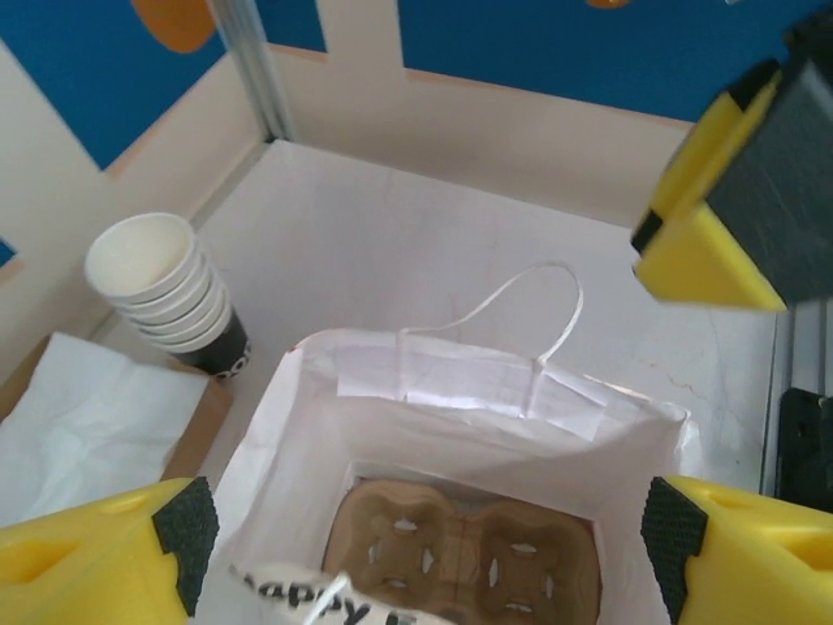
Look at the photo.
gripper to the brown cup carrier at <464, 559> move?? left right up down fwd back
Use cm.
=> 3.5 right, then 28.6 down, then 21.5 forward
